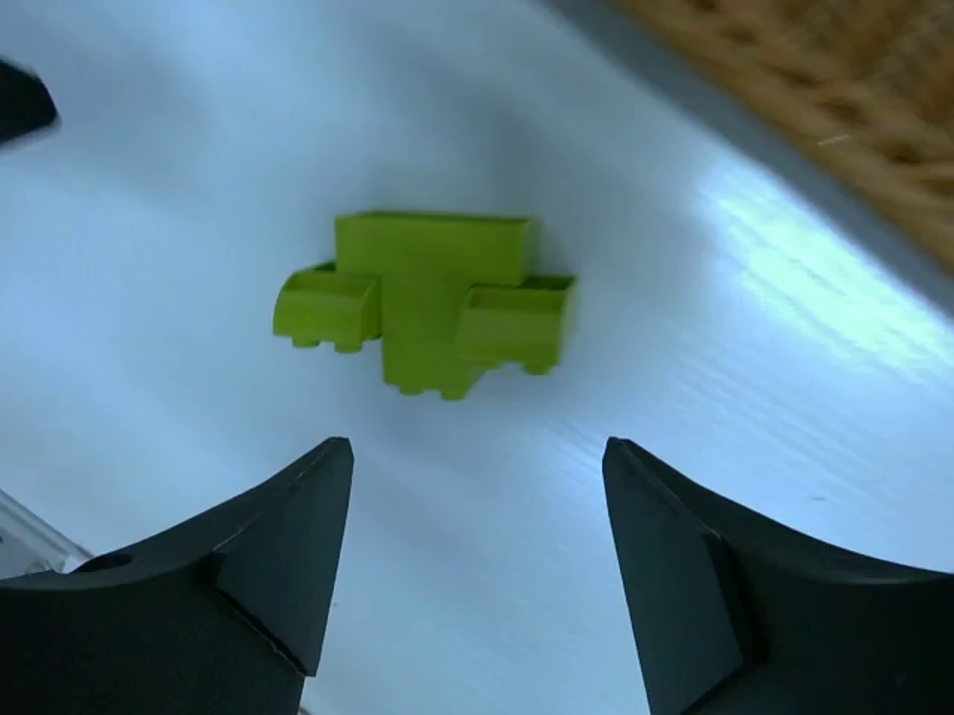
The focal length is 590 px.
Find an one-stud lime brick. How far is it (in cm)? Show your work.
Pixel: (441, 286)
Endpoints: (279, 299), (570, 312)
Span in the image = √((570 − 279)² + (312 − 299)²) = 291 px
Real span ≈ 9.5 cm
Depth = focal length × real span ÷ span in the image = 590 × 9.5 ÷ 291 = 19.3 cm
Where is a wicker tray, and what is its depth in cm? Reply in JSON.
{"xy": [853, 75], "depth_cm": 16.5}
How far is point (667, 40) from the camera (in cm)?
17.7
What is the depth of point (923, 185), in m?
0.17
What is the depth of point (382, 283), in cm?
19.5
